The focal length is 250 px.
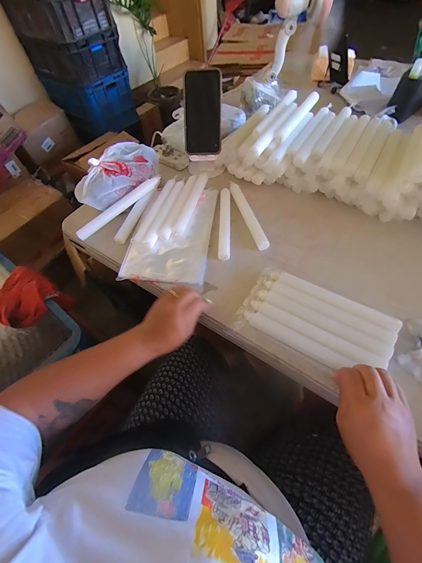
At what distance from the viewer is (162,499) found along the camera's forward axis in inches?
8.38

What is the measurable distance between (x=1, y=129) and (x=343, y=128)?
151.0 cm

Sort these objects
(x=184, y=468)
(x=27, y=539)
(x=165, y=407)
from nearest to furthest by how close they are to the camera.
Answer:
(x=27, y=539) → (x=184, y=468) → (x=165, y=407)

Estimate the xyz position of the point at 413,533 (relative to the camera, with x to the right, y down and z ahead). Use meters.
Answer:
(0.188, 0.234, 0.234)

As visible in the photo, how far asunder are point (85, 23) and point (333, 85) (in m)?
1.499

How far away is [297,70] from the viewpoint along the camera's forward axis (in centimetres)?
87.0

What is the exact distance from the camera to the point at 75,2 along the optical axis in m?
1.399

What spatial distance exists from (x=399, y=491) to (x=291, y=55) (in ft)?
3.706

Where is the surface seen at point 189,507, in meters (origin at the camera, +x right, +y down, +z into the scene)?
(-0.018, 0.189, 0.211)

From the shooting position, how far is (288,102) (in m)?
0.576

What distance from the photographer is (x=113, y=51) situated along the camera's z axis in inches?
63.63

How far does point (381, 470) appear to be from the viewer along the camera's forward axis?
0.253m

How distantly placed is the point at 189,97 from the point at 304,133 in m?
0.258

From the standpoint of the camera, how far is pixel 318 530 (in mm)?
346

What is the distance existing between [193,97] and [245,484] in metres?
0.696

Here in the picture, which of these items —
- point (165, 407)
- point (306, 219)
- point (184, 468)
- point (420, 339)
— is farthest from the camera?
point (306, 219)

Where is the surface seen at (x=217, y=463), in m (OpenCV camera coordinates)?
(0.008, 0.235, 0.326)

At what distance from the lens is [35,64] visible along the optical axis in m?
1.728

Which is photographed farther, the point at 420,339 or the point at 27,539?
the point at 420,339

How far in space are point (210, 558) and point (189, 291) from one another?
27.2 centimetres

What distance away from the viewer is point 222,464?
0.328m

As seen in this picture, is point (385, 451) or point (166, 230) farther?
point (166, 230)

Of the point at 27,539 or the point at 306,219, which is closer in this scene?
the point at 27,539
